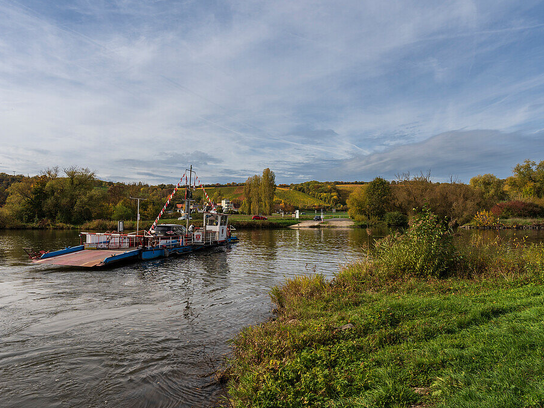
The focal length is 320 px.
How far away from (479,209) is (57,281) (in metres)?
57.2

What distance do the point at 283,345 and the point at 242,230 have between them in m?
52.2

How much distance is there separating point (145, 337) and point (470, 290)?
8737 mm

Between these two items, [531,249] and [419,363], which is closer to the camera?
[419,363]

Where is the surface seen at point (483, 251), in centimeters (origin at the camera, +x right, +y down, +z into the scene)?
(831, 190, 1284)

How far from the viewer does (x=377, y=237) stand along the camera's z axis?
38.4 m

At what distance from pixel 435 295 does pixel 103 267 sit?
18062 millimetres

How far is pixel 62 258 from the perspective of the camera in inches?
752

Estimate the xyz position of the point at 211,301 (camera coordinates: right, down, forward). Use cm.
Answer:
(-238, 378, 1207)

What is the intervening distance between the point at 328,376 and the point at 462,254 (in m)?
9.87

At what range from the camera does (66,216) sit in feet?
187

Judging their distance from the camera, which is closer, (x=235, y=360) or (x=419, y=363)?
(x=419, y=363)

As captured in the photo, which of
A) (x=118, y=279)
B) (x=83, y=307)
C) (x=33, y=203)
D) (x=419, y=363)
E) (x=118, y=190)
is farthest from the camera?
(x=118, y=190)

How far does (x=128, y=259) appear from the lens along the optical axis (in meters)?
21.7

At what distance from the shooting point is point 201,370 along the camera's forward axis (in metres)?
6.40

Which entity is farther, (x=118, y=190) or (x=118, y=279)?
(x=118, y=190)

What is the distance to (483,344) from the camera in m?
4.91

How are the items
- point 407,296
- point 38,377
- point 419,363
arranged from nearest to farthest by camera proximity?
point 419,363 < point 38,377 < point 407,296

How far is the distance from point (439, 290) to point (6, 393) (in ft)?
33.3

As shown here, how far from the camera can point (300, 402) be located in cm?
423

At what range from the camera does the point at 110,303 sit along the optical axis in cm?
1147

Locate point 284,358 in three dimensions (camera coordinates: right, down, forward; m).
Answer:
(0.21, 2.69, 5.49)

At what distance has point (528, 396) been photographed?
11.3ft
